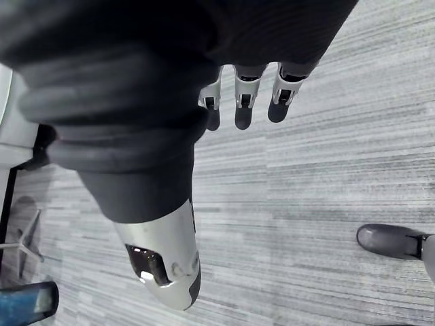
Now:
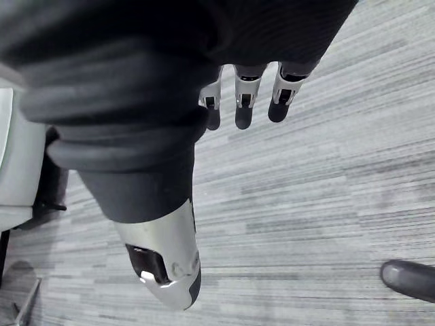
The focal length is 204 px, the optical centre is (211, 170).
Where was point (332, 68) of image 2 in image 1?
hidden
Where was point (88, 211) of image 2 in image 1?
hidden
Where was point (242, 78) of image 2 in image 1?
on the gripper
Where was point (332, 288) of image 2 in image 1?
[231, 220]
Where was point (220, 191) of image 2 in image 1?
hidden
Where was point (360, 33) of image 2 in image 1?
hidden
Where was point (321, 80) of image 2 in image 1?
hidden
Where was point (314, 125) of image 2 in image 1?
hidden
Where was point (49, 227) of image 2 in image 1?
[48, 169]
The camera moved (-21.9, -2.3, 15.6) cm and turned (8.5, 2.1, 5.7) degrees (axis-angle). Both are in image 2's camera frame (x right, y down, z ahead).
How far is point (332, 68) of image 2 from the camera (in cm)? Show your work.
In image 1: hidden, so can't triangulate
Depth ≈ 59.4 cm
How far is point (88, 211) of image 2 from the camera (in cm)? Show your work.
In image 1: hidden, so can't triangulate
Depth ≈ 106.7 cm
